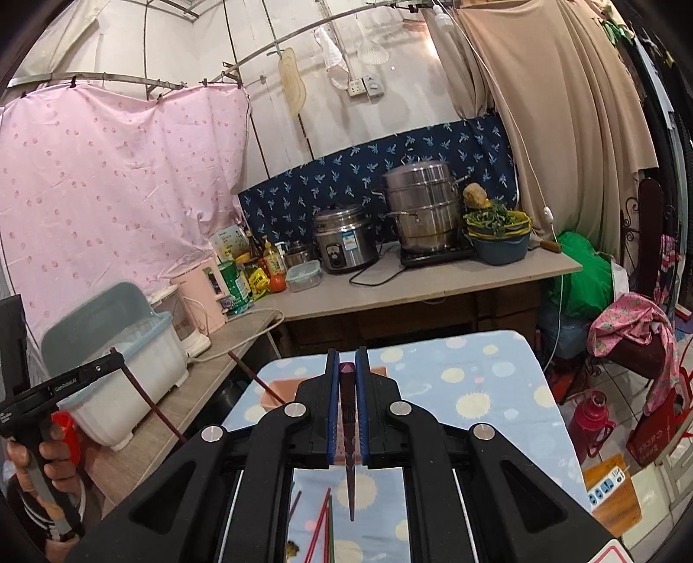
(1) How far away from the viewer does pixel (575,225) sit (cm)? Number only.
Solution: 96.2
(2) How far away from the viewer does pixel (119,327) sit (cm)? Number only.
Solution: 59.5
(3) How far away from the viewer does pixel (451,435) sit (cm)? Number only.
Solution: 6.6
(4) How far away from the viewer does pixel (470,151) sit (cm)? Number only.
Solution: 103.6
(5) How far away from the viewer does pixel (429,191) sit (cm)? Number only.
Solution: 84.8
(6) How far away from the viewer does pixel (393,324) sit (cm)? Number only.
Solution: 94.5
